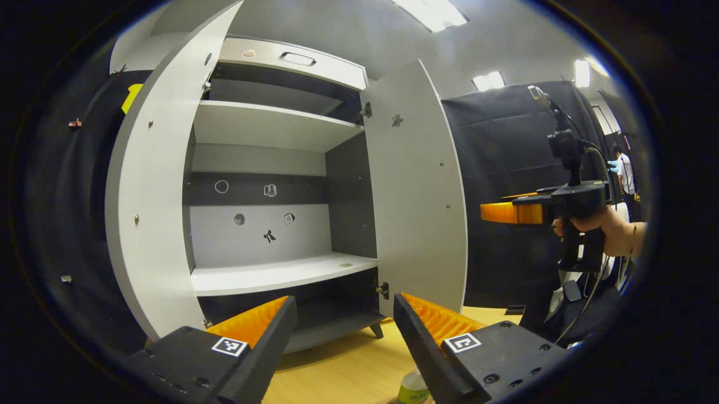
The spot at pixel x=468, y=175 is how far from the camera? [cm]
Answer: That's 110.6 cm.
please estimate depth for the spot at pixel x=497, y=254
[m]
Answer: Roughly 0.928 m.
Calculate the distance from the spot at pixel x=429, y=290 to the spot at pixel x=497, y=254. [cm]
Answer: approx 80.4 cm
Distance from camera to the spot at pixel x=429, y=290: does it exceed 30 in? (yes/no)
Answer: No
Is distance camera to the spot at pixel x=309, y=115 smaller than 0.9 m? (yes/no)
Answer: Yes
